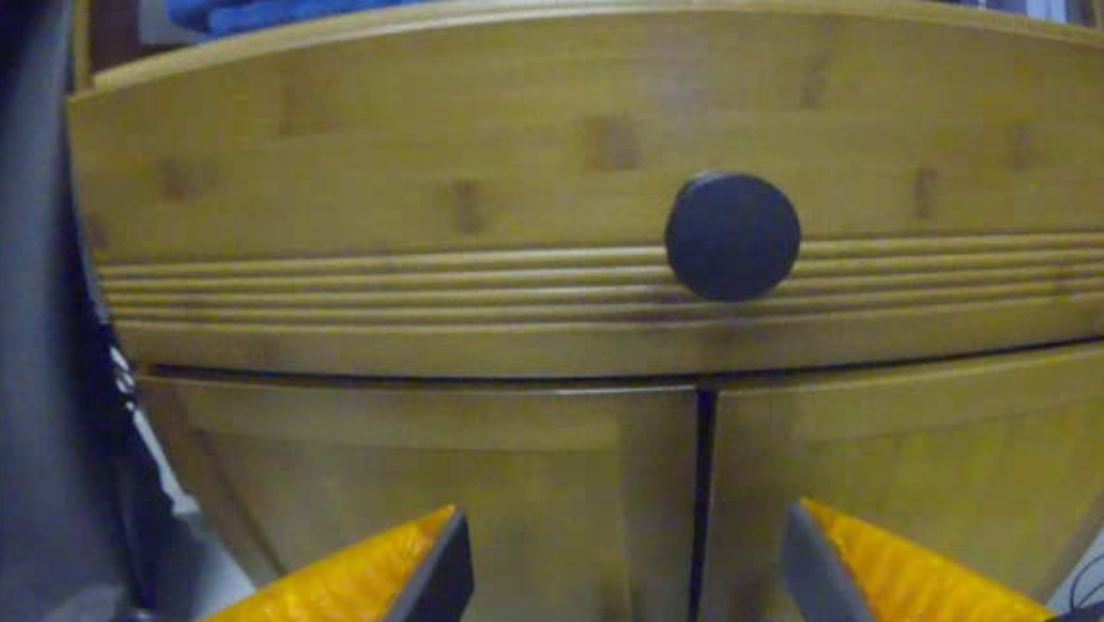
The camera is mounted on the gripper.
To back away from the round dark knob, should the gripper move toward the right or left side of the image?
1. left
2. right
1
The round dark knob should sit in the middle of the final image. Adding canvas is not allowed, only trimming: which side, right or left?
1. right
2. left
2
